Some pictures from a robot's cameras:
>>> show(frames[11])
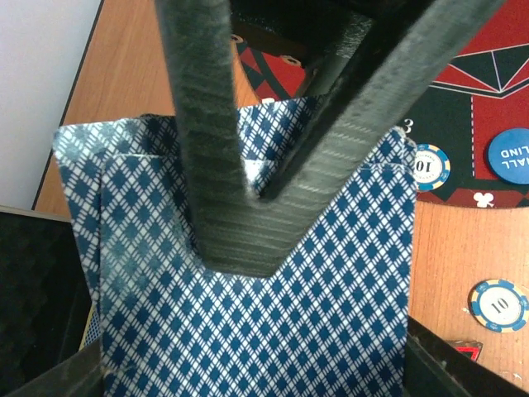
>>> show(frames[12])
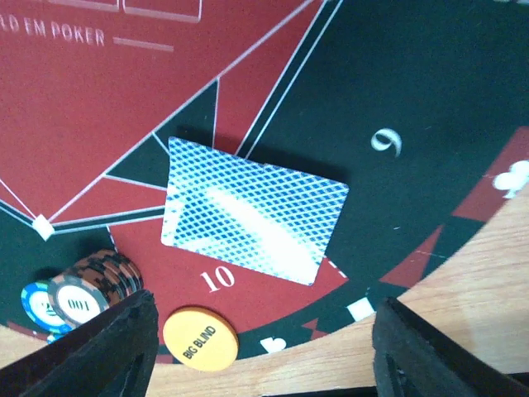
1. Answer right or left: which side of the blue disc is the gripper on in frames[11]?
left
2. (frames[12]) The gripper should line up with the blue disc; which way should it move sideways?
left
